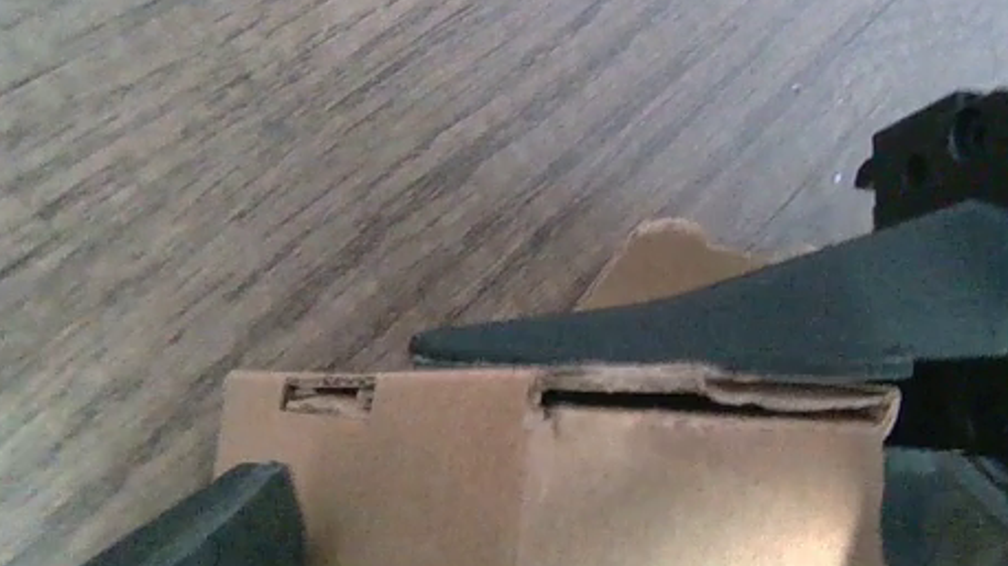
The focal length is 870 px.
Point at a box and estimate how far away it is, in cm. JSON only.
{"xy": [588, 540], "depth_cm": 8.0}
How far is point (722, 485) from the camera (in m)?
0.088
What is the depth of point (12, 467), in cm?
12.6
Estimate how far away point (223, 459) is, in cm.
13.1
